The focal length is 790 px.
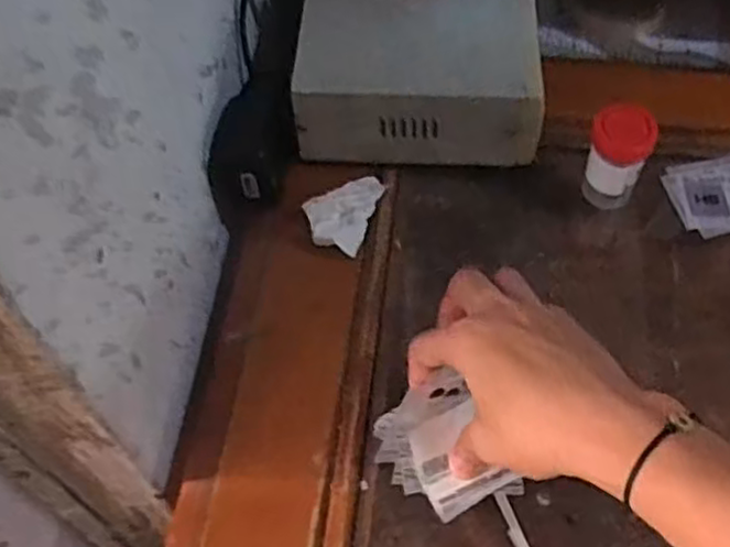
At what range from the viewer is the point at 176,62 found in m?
0.464

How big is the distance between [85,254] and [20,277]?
5.6 centimetres

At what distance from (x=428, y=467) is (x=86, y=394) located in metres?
0.192

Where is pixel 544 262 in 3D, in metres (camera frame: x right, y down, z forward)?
(0.133, -0.008, 0.575)

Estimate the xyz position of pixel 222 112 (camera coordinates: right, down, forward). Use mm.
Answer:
(-99, -113, 565)

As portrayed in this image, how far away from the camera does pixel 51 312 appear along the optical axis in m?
0.340

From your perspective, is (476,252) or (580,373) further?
(476,252)

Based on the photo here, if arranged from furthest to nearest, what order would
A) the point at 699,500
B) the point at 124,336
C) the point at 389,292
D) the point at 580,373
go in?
the point at 389,292, the point at 124,336, the point at 580,373, the point at 699,500

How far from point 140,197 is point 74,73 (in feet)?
0.317

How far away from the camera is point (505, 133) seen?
1.802ft

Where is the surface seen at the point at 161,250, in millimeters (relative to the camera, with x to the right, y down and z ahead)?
(-116, -13, 467)

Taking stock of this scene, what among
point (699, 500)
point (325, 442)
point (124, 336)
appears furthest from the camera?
point (325, 442)

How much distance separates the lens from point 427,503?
1.505 ft

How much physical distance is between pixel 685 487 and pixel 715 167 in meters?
0.345

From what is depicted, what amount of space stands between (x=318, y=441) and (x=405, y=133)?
0.724 ft

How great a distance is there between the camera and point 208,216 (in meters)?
0.550

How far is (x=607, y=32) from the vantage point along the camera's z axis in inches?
26.95

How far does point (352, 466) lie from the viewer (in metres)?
0.469

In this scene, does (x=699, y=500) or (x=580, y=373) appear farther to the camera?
(x=580, y=373)

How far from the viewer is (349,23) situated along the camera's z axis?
1.814 ft

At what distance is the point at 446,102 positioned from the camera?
53.3 cm

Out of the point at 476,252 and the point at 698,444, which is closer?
the point at 698,444

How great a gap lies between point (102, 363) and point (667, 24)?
1.880ft
